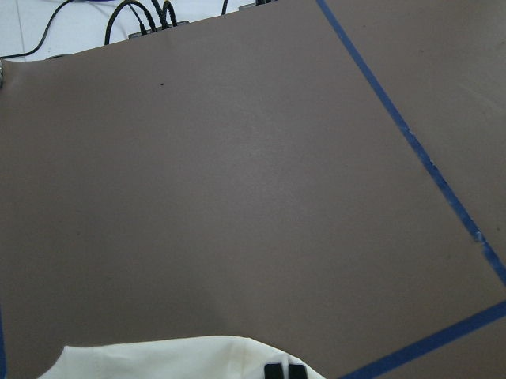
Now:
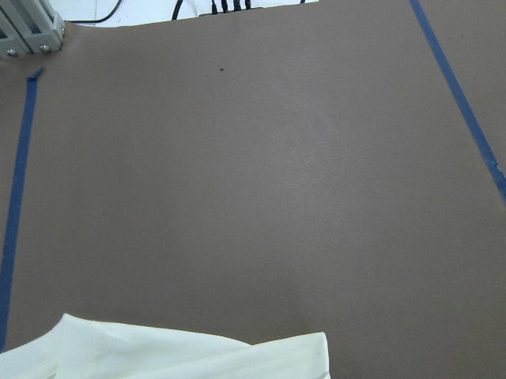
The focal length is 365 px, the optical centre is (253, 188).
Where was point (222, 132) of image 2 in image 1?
[174, 140]
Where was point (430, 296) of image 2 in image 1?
[373, 245]
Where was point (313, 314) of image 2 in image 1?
[282, 280]
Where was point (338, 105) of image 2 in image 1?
[272, 100]
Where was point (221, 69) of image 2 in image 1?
[162, 84]
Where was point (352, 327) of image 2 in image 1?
[316, 284]
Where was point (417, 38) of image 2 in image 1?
[328, 32]
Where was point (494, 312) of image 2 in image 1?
[425, 248]
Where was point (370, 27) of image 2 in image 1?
[287, 28]
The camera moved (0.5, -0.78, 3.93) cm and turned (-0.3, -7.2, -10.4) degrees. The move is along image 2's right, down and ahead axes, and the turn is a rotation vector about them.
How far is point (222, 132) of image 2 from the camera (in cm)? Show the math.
Match in image 1: (174, 140)
Lens distortion: small
Without the rotation = (174, 140) rotated by (0.3, 7.2, 10.4) degrees = (231, 130)
Parallax in x = 231 − 222 = 9 px, too small to triangulate
Depth by eye ≈ 32.8 cm
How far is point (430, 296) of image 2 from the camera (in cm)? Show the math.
Match in image 1: (373, 245)
Lens distortion: small
Without the rotation = (373, 245) rotated by (0.3, 7.2, 10.4) degrees = (413, 272)
Parallax in y = 272 − 296 = -24 px
Pixels from centre = 272 − 188 = 84 px
Depth = (focal length × move down − pixels from centre × move ahead) / parallax = (365 × (-0.78) − 84 × 3.93) / (-24) = (-284.7 − 330.12) / (-24) = -614.82 / (-24) = 25.6 cm
